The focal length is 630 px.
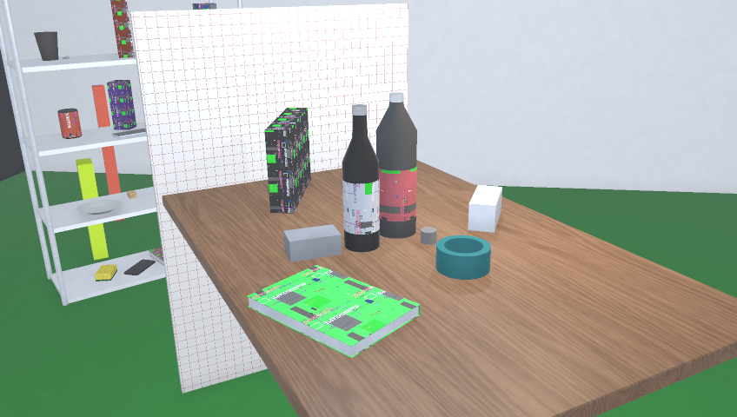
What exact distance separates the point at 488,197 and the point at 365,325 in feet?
1.853

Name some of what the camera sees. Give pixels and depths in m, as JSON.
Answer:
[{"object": "book", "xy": [335, 309], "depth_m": 1.036}, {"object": "block", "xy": [485, 208], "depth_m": 1.390}, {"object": "box", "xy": [288, 159], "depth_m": 1.497}]

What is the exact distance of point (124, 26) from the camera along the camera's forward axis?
2.429m

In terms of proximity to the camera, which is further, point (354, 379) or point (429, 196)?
point (429, 196)

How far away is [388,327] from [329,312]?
0.103 meters

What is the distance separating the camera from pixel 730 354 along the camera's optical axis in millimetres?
964

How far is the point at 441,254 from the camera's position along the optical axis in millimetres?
1194

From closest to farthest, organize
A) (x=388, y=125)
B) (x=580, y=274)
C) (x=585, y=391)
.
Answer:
(x=585, y=391), (x=580, y=274), (x=388, y=125)

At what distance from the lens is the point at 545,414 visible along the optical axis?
809 millimetres

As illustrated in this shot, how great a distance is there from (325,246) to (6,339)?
5.295 ft

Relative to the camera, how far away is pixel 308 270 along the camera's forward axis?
118.0 centimetres

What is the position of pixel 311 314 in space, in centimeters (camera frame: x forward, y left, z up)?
(102.3, 9.3, -17.3)

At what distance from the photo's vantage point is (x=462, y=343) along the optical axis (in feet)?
3.189

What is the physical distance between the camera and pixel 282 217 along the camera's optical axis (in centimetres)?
151.5

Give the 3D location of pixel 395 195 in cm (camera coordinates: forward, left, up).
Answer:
(134.5, -5.7, 2.9)

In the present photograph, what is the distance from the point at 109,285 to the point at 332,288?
1.837 m

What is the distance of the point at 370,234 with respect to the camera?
1.303 m

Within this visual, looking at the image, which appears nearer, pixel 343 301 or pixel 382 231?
pixel 343 301
